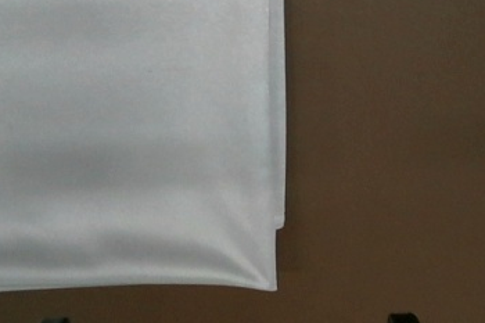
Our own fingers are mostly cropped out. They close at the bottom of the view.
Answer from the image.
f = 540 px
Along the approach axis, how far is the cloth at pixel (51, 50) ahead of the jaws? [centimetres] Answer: 18.8
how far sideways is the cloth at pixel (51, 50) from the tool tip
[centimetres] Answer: left: 12.4
